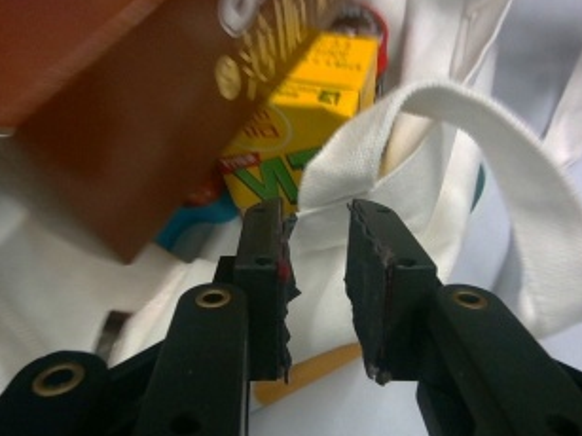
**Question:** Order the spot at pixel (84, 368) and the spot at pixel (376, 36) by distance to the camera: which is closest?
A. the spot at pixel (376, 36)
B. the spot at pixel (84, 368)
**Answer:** B

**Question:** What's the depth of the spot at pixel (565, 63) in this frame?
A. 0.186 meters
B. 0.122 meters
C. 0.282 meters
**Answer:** C

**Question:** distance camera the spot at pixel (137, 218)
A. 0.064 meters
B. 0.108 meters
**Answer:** B

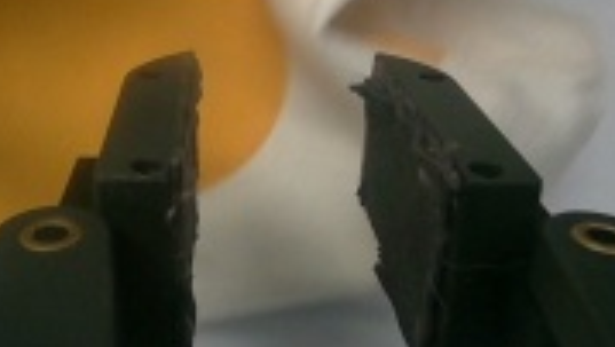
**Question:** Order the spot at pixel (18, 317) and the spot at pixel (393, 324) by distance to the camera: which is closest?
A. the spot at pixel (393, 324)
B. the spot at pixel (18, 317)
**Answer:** B

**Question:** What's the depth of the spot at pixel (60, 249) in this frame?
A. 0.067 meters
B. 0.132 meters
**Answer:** A

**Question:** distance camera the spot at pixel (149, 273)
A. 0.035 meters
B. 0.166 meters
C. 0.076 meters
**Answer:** C

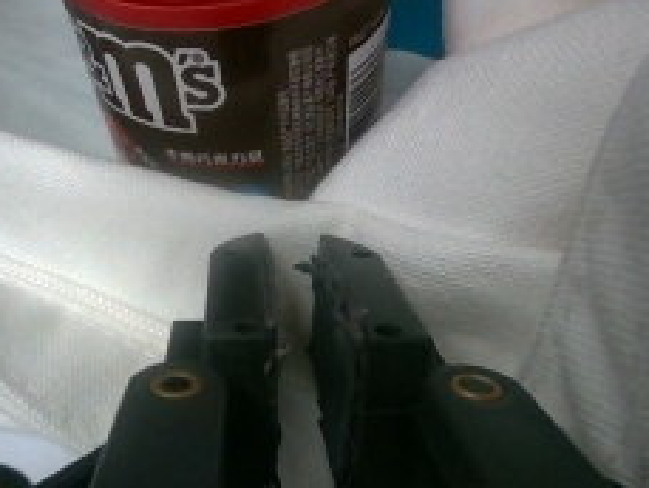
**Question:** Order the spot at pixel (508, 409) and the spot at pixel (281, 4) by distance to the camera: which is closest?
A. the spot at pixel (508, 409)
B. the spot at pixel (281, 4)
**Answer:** A

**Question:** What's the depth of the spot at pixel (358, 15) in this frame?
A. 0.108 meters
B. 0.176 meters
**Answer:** A

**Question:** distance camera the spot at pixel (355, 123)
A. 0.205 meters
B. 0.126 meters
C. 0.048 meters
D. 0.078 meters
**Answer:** B

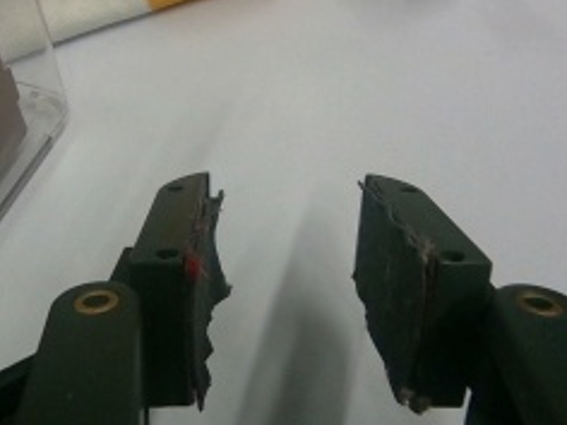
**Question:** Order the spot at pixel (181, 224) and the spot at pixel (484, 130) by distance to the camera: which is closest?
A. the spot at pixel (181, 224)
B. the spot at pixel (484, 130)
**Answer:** A

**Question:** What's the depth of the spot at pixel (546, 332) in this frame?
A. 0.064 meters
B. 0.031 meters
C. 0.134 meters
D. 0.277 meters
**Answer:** A

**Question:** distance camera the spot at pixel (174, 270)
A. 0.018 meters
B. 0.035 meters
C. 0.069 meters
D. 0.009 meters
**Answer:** C

